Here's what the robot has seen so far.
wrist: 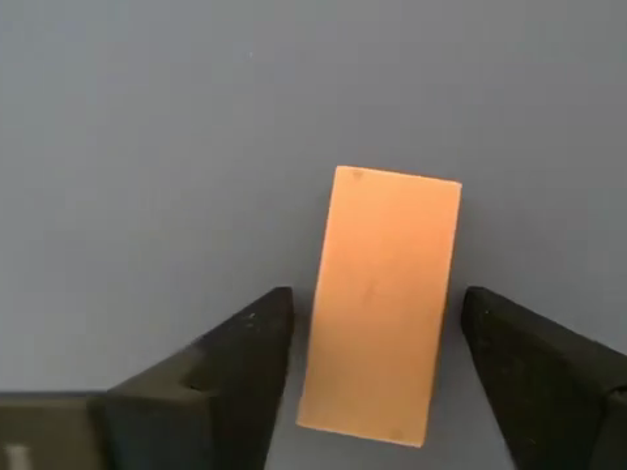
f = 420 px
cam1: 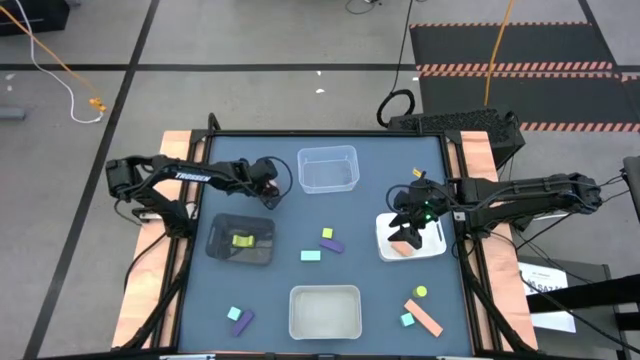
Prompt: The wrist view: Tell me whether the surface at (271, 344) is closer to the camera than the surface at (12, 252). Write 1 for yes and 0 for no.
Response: 1

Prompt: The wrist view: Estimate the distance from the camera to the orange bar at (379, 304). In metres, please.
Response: 0.089 metres

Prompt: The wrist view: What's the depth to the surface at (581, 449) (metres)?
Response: 0.060 metres

